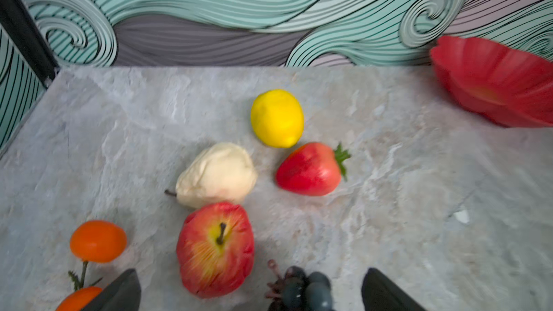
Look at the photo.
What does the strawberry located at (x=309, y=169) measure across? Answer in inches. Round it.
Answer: roughly 3 in
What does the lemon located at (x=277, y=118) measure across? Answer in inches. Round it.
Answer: roughly 3 in
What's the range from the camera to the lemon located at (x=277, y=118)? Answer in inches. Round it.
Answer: roughly 11 in
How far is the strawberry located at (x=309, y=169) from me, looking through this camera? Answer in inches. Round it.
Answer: roughly 10 in
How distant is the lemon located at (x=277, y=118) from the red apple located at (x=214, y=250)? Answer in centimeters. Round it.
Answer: roughly 16 cm
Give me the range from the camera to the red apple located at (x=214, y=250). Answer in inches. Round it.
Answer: roughly 7 in
